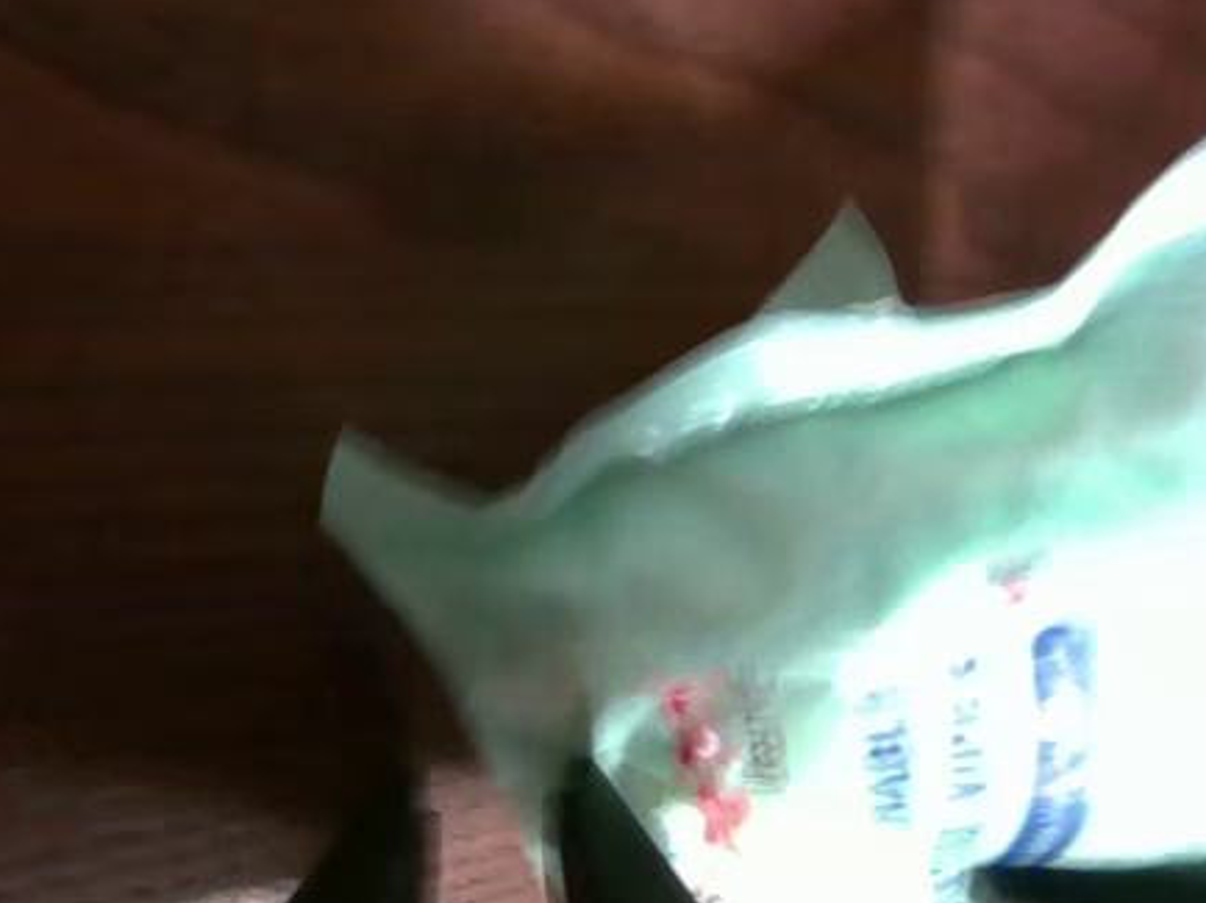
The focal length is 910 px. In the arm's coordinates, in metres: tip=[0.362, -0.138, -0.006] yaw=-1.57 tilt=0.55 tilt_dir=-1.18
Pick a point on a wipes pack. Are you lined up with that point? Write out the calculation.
Wipes pack: pixel (898, 587)
Where the gripper would land: (449, 781)
Gap right in the picture ≈ 0.045 m
Gap up in the picture ≈ 0.022 m
Picture right, in the arm's axes = (cos(yaw), sin(yaw)) = (cos(-1.57), sin(-1.57)) = (0.001, -1.000)
Picture up, in the arm's axes = (-sin(yaw), cos(yaw)) = (1.000, 0.001)
Move = gap right × picture right + gap up × picture up = 0.045 × (0.001, -1.000) + 0.022 × (1.000, 0.001) = (0.022, -0.045) m
New position = tip + move = (0.362, -0.138) + (0.022, -0.045) = (0.384, -0.183) m
Distance to move = √(0.022² + (-0.045)²) = 0.050 m
Lined up (within 0.02 m)? 0.050 ≥ 0.02, so no
